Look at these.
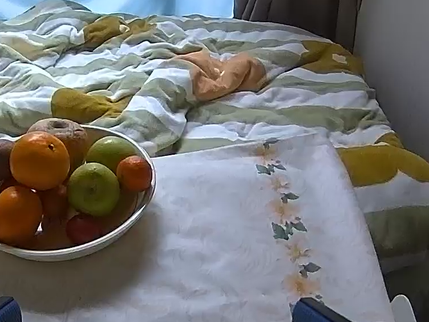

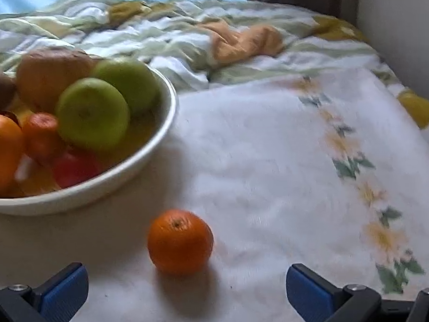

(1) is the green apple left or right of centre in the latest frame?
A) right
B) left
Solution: B
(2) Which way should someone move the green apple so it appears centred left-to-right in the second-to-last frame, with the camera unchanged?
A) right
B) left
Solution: A
